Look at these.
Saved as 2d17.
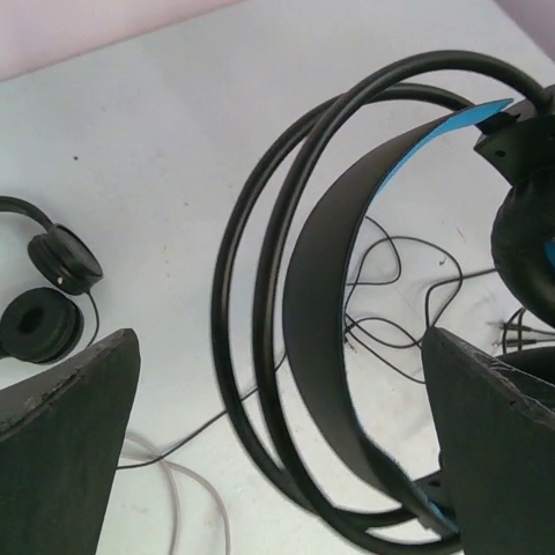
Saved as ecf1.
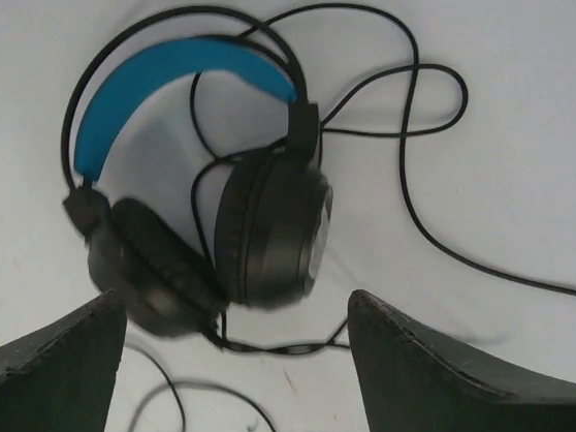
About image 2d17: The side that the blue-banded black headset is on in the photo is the left.
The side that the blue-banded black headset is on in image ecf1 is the left.
